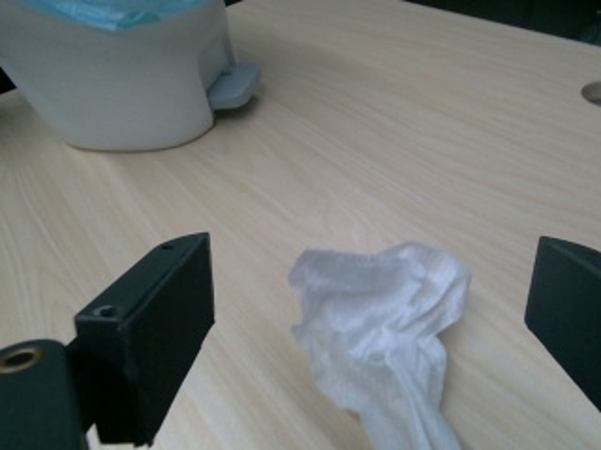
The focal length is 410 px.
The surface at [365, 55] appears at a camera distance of 0.463 m.
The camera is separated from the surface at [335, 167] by 0.328 m.
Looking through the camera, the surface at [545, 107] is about 0.340 m away.
